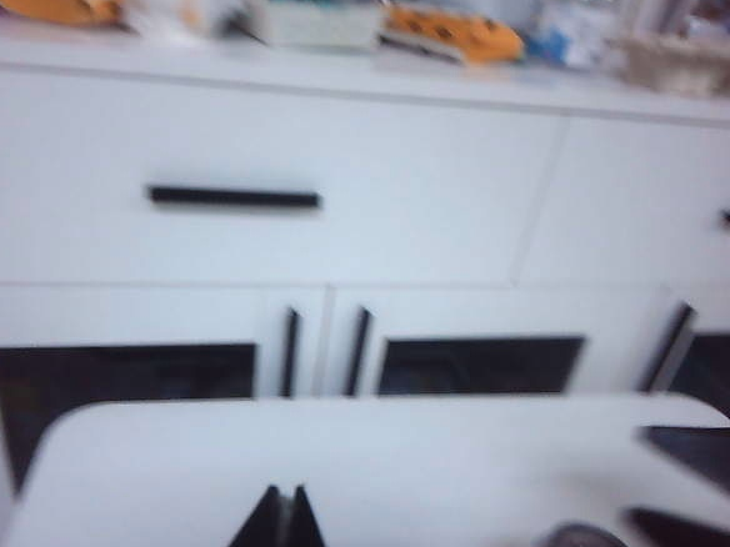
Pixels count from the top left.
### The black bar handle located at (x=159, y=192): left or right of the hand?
left

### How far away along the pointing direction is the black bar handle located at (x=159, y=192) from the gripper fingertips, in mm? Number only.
391

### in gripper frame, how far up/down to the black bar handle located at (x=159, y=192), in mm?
down 90

